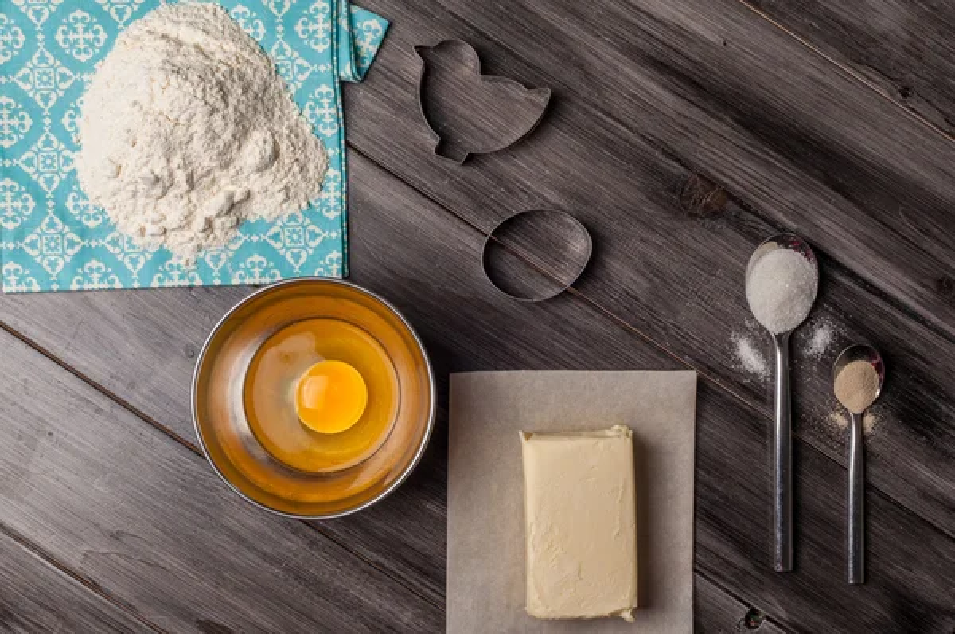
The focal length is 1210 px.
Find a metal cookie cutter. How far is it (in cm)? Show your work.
Location: (473, 102)
Endpoints: (414, 50), (527, 134)
Size in pixels = sqrt((527 - 414)^2 + (134 - 50)^2) = 141 px
Real size: about 8.3 cm
Distance from the camera = focal length * real size / size in pixels = 1210 * 8.3 / 141 = 71.2 cm
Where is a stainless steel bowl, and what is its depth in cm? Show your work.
Location: (237, 430)
Endpoints: (199, 354), (422, 453)
Size in pixels = sqrt((422 - 199)^2 + (453 - 354)^2) = 244 px
Real size: about 13.1 cm
Distance from the camera = focal length * real size / size in pixels = 1210 * 13.1 / 244 = 65.0 cm
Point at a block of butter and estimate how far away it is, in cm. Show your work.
Location: (580, 523)
Endpoints: (578, 432), (583, 617)
Size in pixels = sqrt((583 - 578)^2 + (617 - 432)^2) = 185 px
Real size: about 10.5 cm
Distance from the camera = focal length * real size / size in pixels = 1210 * 10.5 / 185 = 68.7 cm
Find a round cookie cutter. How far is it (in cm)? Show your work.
Location: (535, 254)
Endpoints: (483, 270), (591, 239)
Size in pixels = sqrt((591 - 483)^2 + (270 - 239)^2) = 112 px
Real size: about 6.6 cm
Distance from the camera = focal length * real size / size in pixels = 1210 * 6.6 / 112 = 71.3 cm
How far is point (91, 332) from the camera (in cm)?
70.5
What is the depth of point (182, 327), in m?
0.704
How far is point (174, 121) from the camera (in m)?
0.674
